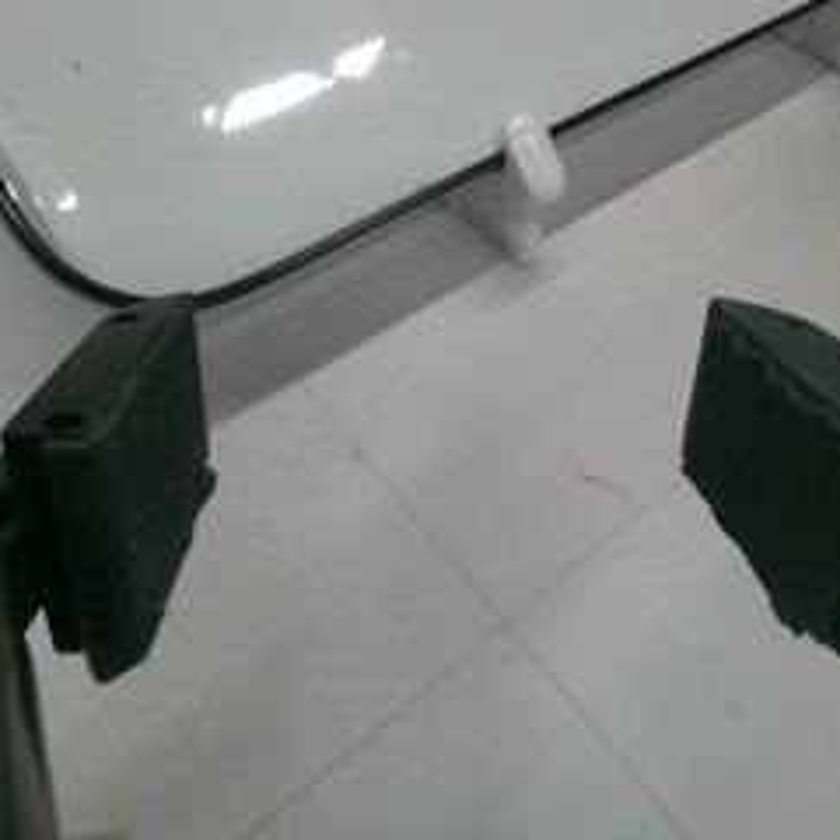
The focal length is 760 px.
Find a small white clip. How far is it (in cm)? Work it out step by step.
Location: (502, 201)
Opposite edges: (492, 238), (552, 140)
Span in the image = √((552 - 492)² + (238 - 140)²) = 115 px
Actual span ≈ 3.2 cm
Distance from the camera = focal length × actual span / span in the image = 760 × 3.2 / 115 = 21.1 cm
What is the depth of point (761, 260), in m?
0.222
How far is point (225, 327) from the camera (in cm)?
19.2
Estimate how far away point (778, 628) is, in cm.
16.1
